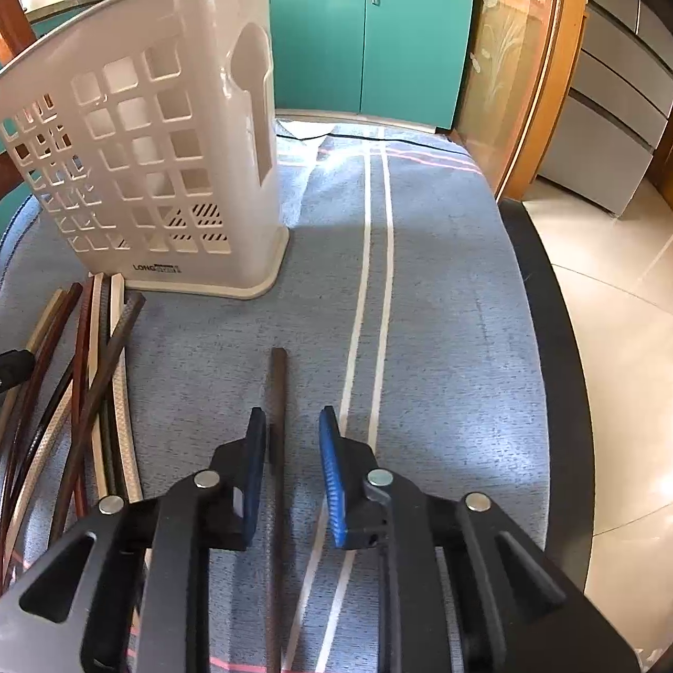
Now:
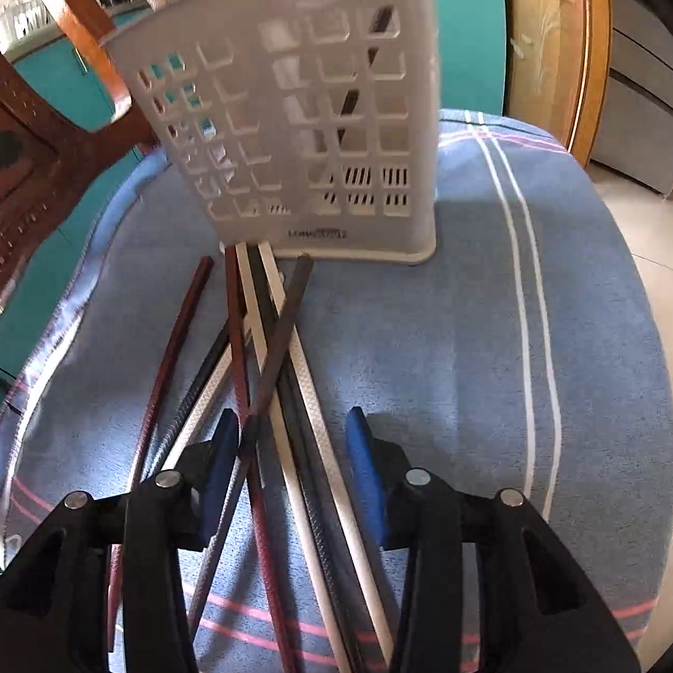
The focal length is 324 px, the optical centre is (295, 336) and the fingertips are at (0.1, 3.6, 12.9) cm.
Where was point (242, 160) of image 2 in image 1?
[82, 203]
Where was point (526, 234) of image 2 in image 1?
[383, 264]
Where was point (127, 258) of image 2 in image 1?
[19, 278]
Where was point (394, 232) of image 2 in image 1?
[222, 268]
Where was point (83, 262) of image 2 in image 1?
out of view
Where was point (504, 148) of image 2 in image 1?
[394, 166]
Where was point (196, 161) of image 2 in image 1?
[53, 202]
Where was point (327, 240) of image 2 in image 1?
[166, 274]
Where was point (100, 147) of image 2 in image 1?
[7, 168]
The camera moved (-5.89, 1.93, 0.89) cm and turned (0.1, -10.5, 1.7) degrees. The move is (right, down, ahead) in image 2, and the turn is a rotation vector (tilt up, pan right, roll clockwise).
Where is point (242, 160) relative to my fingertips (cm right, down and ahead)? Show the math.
Same point in image 1: (82, 203)
Lens distortion: too large to triangulate
Depth ≈ 13.5 cm
Right of the camera ≈ -2.5 cm
Down from the camera ≈ -8.3 cm
Offset = (right, down, depth) - fingertips = (-2.5, -8.3, 13.5) - (0.1, 3.6, 12.9) = (-2.6, -11.9, 0.6) cm
Between the fingers? no
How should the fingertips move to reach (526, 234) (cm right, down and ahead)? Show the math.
Same point in image 1: (383, 264)
Lens distortion: too large to triangulate
Depth ≈ 14.7 cm
Right of the camera ≈ 13.5 cm
Down from the camera ≈ -6.0 cm
Offset = (right, down, depth) - fingertips = (13.5, -6.0, 14.7) - (0.1, 3.6, 12.9) = (13.4, -9.6, 1.8) cm
Between the fingers? no
